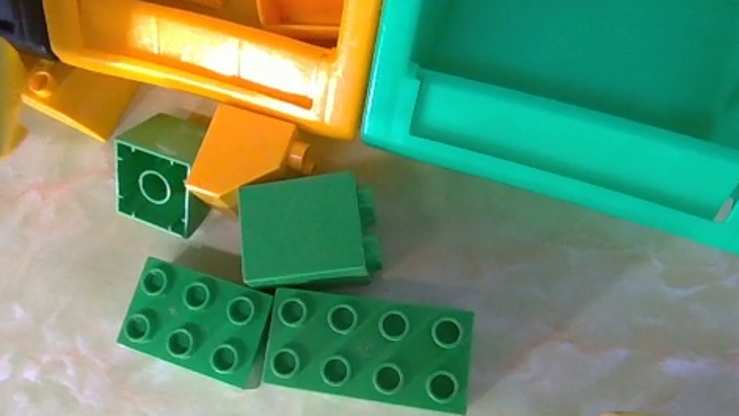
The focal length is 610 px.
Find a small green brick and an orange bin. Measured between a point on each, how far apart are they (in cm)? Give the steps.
Small green brick: pixel (356, 347), depth ≈ 19.0 cm
Orange bin: pixel (195, 38), depth ≈ 20.3 cm
Offset in the image plane ≈ 11.3 cm
Depth offset = 20.3 − 19.0 = 1.3 cm
Total distance = √(offset in the image plane² + depth offset²) = √(11.3² + 1.3²) = 11.4 cm
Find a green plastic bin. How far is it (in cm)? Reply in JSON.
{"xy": [586, 49], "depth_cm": 21.9}
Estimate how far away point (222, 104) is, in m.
0.210
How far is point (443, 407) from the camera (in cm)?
18.1
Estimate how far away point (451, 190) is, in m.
0.219
